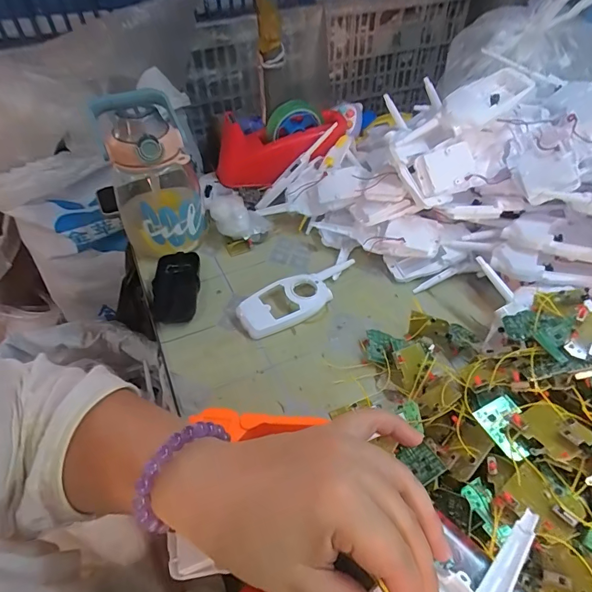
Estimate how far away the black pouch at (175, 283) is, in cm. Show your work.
Opposite edges: (178, 252), (174, 324)
Actual size ~ 9.0 cm
Apparent size = sqrt((178 - 174)**2 + (324 - 252)**2) = 72 px
Focal length ~ 400 px
Depth = focal length * actual size / apparent size = 400 * 9.0 / 72 = 50.0 cm
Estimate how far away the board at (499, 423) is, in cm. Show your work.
Opposite edges: (485, 404), (528, 456)
Actual size ~ 5.0 cm
Apparent size = sqrt((528 - 485)**2 + (456 - 404)**2) = 67 px
Depth = focal length * actual size / apparent size = 400 * 5.0 / 67 = 29.9 cm
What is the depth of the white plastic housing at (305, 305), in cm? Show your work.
Opposite edges: (235, 310), (353, 263)
Actual size ~ 15.3 cm
Apparent size = sqrt((353 - 235)**2 + (310 - 263)**2) = 127 px
Depth = focal length * actual size / apparent size = 400 * 15.3 / 127 = 48.2 cm
